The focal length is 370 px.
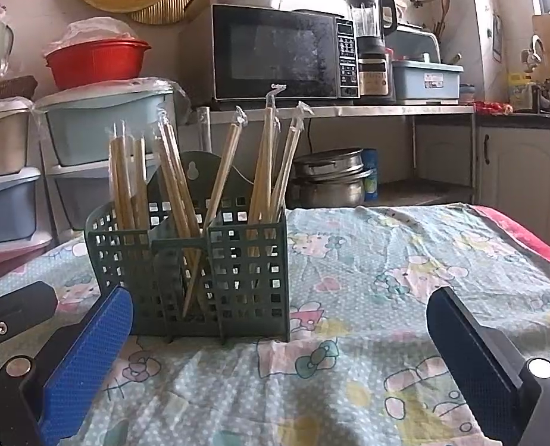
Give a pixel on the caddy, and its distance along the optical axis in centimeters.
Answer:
(224,275), 29.8 centimeters

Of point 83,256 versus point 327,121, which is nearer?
point 83,256

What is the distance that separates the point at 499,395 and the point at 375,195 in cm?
134.8

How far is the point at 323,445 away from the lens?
0.190 metres

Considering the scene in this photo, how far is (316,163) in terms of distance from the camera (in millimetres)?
1061

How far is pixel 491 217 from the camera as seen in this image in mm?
565

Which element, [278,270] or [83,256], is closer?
[278,270]

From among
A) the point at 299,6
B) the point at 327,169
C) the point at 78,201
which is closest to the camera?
the point at 78,201

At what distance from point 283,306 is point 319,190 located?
0.809 meters

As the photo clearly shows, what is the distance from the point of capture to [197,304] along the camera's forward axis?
1.024 feet

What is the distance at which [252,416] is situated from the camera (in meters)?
0.220

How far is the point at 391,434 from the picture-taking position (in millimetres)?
191

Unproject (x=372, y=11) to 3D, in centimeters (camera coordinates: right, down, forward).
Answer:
(33.6, -71.6, 106.7)

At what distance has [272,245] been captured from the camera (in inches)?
11.57

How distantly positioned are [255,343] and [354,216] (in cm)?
40.6

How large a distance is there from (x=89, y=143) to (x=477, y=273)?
816 mm

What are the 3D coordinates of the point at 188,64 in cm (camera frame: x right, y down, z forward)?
(-26.5, -47.6, 101.3)

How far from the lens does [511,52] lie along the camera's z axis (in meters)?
1.520
